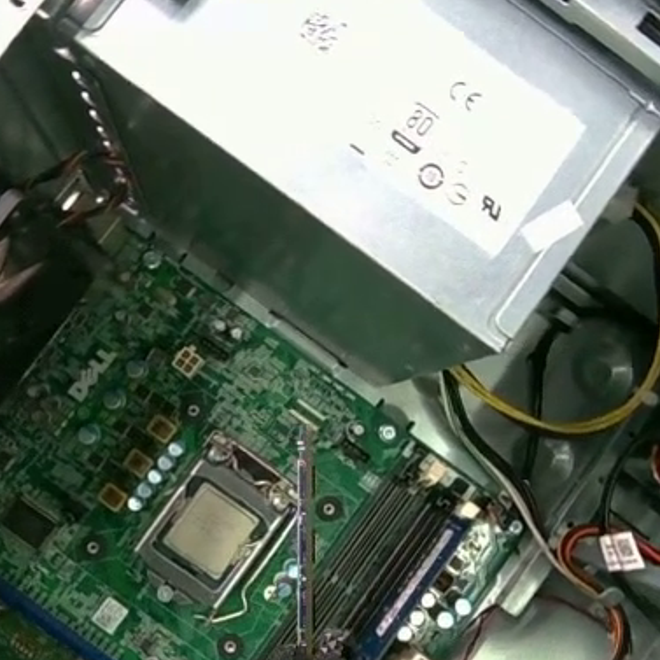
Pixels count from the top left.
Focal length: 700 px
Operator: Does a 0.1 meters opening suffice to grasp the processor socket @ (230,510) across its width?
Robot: Yes.
